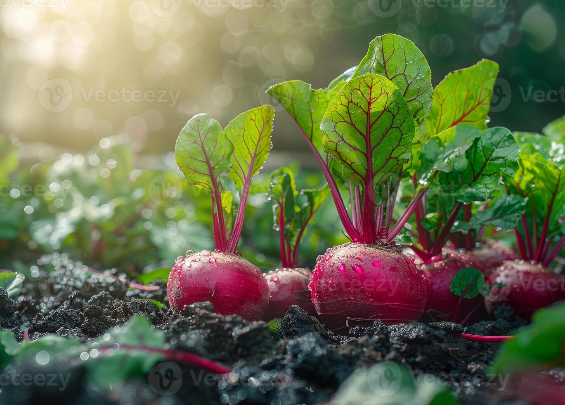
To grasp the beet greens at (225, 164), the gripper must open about 6.5 cm.
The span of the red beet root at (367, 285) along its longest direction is 8.1 cm.
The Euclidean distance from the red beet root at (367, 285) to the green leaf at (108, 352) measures 18.8 cm.
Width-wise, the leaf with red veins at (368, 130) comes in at 6.4 cm.
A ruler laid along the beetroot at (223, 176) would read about 14.3 cm.
